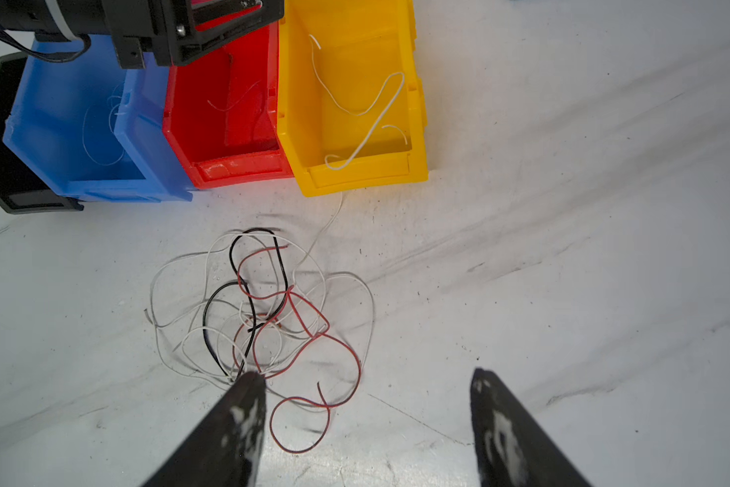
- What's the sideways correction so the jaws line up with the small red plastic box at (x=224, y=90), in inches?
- Left by 6.9 in.
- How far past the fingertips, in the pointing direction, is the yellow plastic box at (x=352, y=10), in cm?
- 30.9 cm.
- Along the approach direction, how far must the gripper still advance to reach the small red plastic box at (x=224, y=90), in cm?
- 34.7 cm.
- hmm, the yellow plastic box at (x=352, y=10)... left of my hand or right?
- Left.
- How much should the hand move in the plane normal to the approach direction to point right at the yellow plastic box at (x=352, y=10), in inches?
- Left by 0.7 in and up by 3.8 in.
